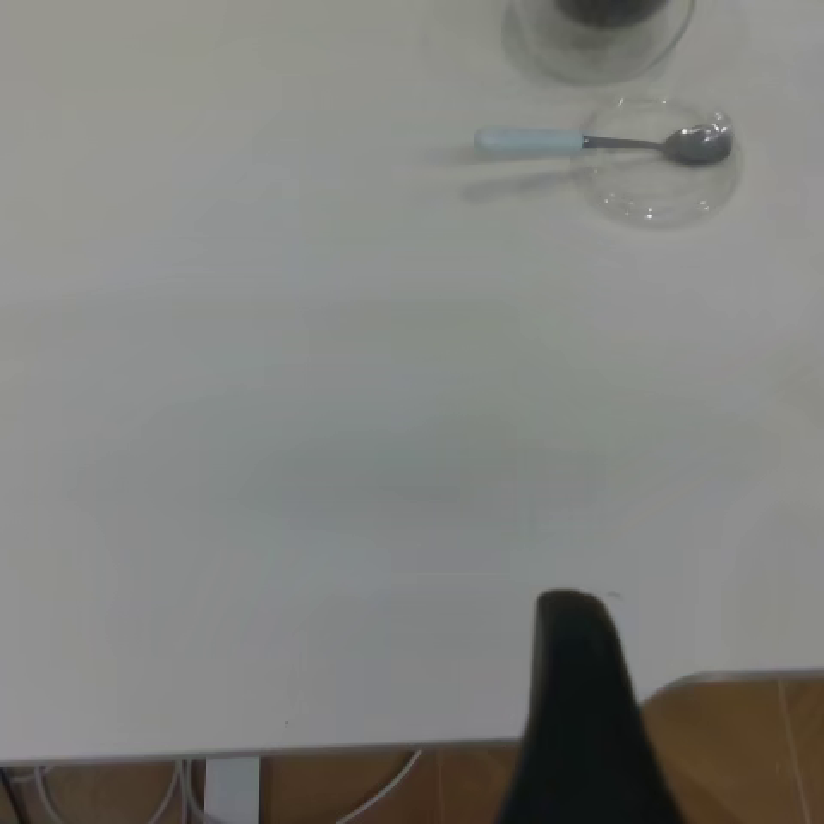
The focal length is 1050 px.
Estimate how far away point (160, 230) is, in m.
0.56
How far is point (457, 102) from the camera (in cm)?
59.8
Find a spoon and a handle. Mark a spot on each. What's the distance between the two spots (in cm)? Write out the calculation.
Spoon: at (697, 145), depth: about 57.8 cm
Handle: at (496, 141), depth: about 57.9 cm
Gap across the image: about 10.9 cm
Depth gap = 57.9 - 57.8 = 0.1 cm
Distance = sqrt(gap across the image^2 + depth gap^2) = sqrt(10.9^2 + 0.1^2) = 10.9 cm
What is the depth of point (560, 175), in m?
0.57
